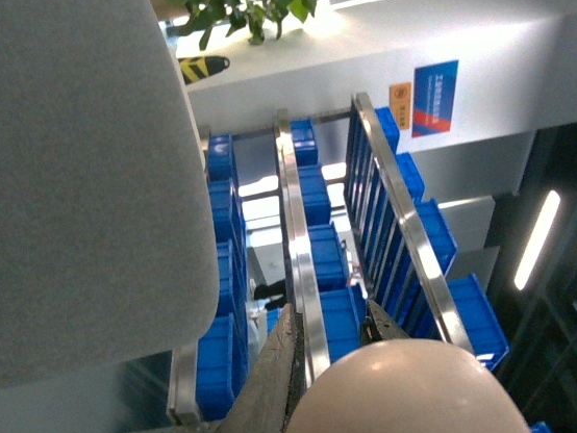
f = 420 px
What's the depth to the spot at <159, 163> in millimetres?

I'd estimate 401 millimetres.

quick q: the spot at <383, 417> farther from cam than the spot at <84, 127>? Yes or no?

no

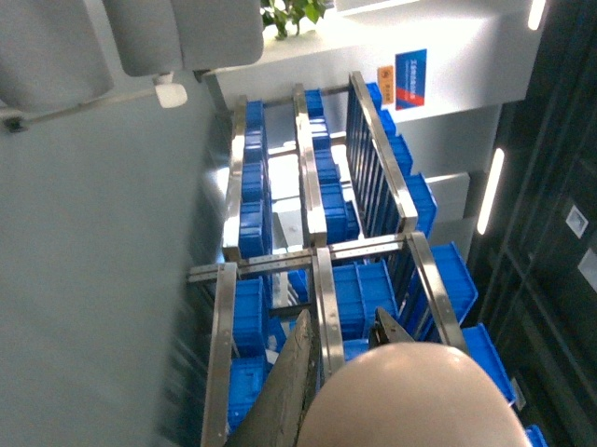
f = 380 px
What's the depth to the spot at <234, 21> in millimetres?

I'd estimate 1053 millimetres.

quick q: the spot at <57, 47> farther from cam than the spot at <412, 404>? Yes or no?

yes

